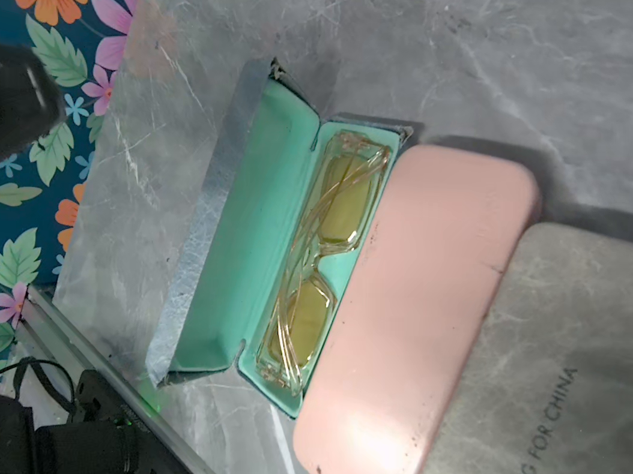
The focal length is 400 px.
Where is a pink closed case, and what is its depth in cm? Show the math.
Position in the image: (398, 332)
Endpoints: (341, 300), (467, 356)
Span in the image = sqrt((467 - 341)^2 + (356 - 300)^2) = 138 px
Real span: about 6.3 cm
Depth = focal length * real span / span in the image = 400 * 6.3 / 138 = 18.3 cm
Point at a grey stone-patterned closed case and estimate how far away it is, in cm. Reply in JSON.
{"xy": [573, 405], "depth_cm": 13.9}
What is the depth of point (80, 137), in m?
0.542
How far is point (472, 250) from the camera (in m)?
0.169
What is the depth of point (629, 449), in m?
0.129
